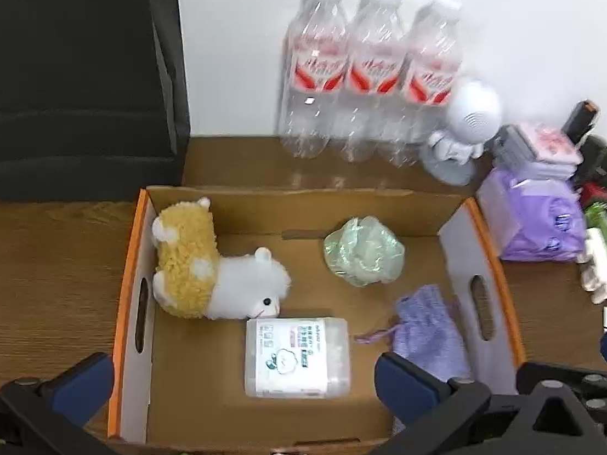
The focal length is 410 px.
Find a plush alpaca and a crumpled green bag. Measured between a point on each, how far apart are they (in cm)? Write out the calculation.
Plush alpaca: at (215, 275), depth ≈ 34.2 cm
Crumpled green bag: at (364, 250), depth ≈ 36.0 cm
Gap in the image plane ≈ 13.4 cm
Depth gap = 36.0 − 34.2 = 1.8 cm
Total distance = √(gap in the image plane² + depth gap²) = √(13.4² + 1.8²) = 13.5 cm
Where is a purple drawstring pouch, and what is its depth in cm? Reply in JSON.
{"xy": [431, 330], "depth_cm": 31.9}
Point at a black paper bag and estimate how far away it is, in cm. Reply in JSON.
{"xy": [50, 53], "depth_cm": 29.7}
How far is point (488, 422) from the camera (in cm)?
7.9
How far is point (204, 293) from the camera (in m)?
0.335
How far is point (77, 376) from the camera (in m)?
0.109
